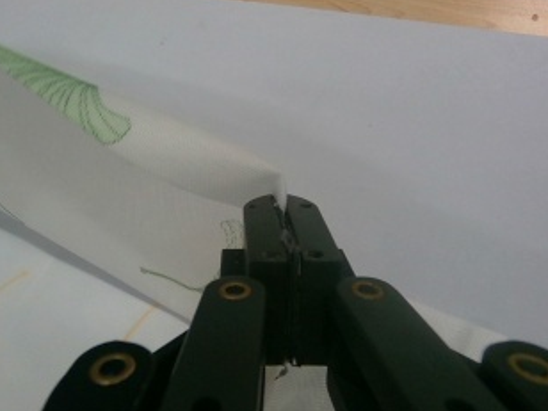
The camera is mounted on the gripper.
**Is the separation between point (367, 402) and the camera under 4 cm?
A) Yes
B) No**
B

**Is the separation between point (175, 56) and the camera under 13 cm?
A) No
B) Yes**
A

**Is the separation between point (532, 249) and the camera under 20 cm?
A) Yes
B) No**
A

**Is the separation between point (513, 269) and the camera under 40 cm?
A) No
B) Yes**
B

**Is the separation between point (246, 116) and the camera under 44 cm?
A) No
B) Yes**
B

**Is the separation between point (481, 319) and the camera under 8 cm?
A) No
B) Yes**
A

